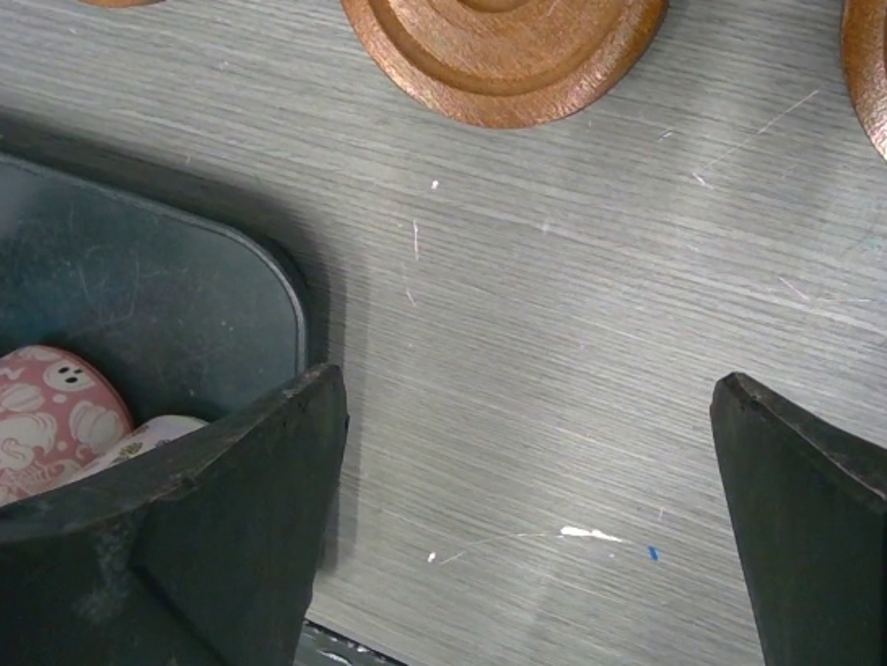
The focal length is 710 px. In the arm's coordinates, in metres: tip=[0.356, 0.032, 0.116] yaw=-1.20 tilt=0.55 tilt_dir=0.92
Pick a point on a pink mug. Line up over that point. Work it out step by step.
Pink mug: at (5, 432)
Spot straight below the gripper: (626, 231)
Gap right in the picture ~ -0.272 m
Gap up in the picture ~ -0.108 m
Picture right, in the arm's axes = (cos(yaw), sin(yaw)) = (cos(-1.20), sin(-1.20)) = (0.362, -0.932)
Picture up, in the arm's axes = (-sin(yaw), cos(yaw)) = (0.932, 0.362)
Move = gap right * picture right + gap up * picture up = -0.272 * (0.362, -0.932) + (-0.108) * (0.932, 0.362) = (-0.199, 0.214) m
Target = tip + move = (0.356, 0.032) + (-0.199, 0.214) = (0.157, 0.246) m
Distance to move = sqrt((-0.199)**2 + 0.214**2) = 0.292 m
Lined up before the move (within 0.02 m)? 0.292 >= 0.02, so no
